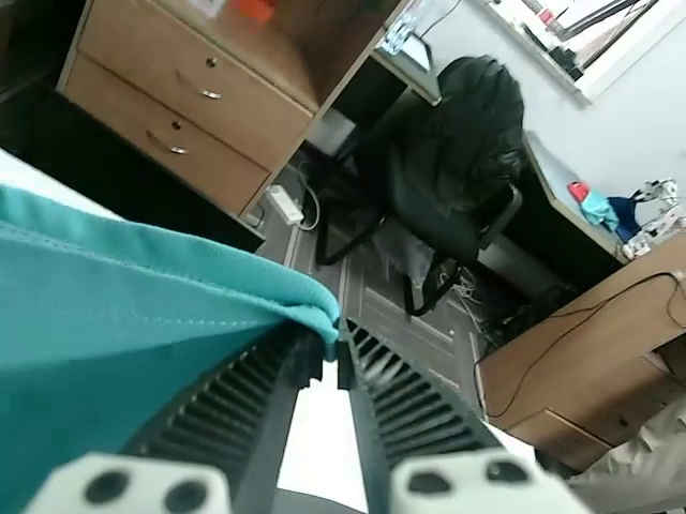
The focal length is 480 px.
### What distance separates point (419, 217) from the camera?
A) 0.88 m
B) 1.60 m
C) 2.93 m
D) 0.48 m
B

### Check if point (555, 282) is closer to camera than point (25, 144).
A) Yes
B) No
B

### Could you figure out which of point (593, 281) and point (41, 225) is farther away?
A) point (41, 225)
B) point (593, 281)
B

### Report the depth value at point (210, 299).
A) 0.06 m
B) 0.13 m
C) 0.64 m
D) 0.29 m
B

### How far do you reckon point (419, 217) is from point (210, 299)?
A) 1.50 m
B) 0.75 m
A

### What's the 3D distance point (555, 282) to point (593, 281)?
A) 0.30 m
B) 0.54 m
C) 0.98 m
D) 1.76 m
A

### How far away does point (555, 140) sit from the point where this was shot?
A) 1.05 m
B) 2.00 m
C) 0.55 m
B

